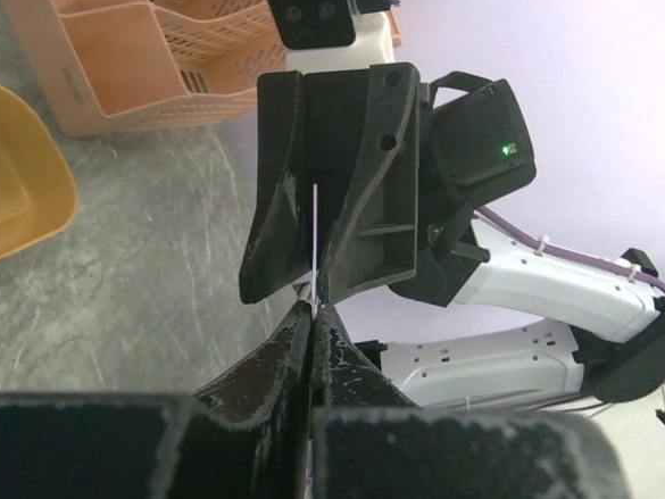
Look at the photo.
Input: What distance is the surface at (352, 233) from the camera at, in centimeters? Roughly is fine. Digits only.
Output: 19
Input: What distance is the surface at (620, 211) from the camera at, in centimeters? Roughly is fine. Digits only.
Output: 72
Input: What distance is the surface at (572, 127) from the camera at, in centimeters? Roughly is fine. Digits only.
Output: 68
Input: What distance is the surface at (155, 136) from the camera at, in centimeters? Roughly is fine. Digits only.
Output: 53
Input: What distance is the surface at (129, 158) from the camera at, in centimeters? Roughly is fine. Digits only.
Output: 48
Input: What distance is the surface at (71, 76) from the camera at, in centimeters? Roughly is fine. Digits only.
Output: 39
